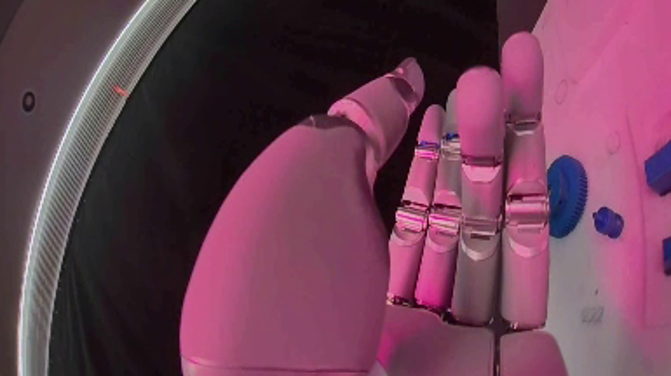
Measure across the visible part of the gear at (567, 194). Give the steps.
Actual span ≈ 5.6 cm
Endpoints: (567, 155), (567, 235)
Span in the image = 235 - 155 = 80 px
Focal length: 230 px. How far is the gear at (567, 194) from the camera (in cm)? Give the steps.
Distance from the camera = focal length · actual span / span in the image = 230 · 5.6 / 80 = 16.1 cm
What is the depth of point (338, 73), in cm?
81.2
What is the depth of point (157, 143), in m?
0.77
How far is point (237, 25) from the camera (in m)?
0.95
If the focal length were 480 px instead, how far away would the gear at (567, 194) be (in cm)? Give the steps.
Distance from the camera = focal length · actual span / span in the image = 480 · 5.6 / 80 = 33.6 cm
